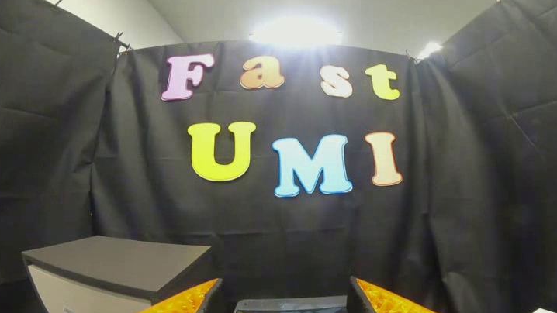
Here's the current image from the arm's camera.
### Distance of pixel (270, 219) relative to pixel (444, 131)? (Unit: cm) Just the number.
100.1

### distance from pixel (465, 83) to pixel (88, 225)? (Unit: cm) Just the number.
193.9

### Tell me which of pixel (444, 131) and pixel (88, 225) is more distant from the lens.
pixel (444, 131)

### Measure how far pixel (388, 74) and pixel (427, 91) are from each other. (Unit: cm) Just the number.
25.5

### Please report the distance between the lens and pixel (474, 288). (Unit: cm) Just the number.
68.4

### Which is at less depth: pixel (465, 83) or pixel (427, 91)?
pixel (465, 83)

